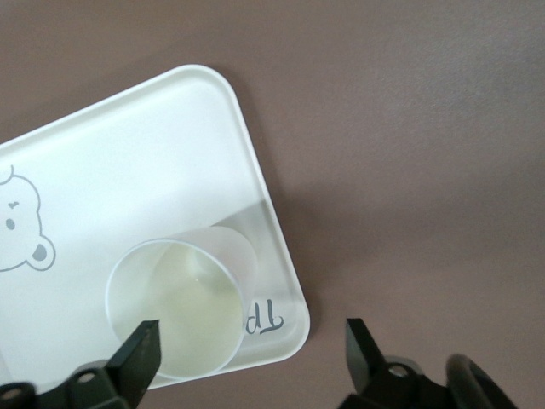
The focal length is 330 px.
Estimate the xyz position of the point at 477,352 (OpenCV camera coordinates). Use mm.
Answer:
(145, 104, 233)

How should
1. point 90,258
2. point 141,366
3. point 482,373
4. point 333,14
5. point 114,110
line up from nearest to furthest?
point 482,373
point 141,366
point 333,14
point 114,110
point 90,258

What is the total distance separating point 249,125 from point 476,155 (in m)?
0.155

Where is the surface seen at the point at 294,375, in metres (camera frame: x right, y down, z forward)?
(0.015, 0.133, 0.257)

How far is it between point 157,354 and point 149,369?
1.1 centimetres

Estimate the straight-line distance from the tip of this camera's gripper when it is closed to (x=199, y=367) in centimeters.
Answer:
3.9

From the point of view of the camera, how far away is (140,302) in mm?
193

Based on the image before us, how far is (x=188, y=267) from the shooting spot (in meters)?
0.246

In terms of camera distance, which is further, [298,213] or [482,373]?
[298,213]

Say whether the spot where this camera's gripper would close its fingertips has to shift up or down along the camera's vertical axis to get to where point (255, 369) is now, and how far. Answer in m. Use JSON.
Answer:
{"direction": "down", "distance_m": 0.071}

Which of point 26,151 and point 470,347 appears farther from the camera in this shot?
point 26,151

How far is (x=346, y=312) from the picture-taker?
24.3 centimetres

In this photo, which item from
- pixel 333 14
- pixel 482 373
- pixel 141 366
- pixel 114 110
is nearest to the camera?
pixel 482 373

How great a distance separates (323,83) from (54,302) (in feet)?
0.917

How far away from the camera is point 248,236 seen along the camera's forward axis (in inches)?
9.56

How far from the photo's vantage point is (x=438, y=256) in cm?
22.8

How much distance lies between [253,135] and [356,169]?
7.7cm

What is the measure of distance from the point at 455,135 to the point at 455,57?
0.050 metres

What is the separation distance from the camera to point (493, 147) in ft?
0.700

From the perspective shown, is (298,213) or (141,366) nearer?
(141,366)

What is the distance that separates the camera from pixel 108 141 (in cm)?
24.8

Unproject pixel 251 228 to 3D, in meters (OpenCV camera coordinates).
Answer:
(-0.017, 0.017, 0.242)

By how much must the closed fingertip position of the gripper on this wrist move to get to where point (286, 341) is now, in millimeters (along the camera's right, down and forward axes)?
(20, 42, 83)

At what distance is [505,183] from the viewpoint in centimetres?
21.5

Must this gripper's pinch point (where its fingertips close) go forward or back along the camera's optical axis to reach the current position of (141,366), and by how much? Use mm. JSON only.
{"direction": "back", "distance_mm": 34}

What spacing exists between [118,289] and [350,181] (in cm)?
16.0

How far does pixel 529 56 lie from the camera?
20.3 cm
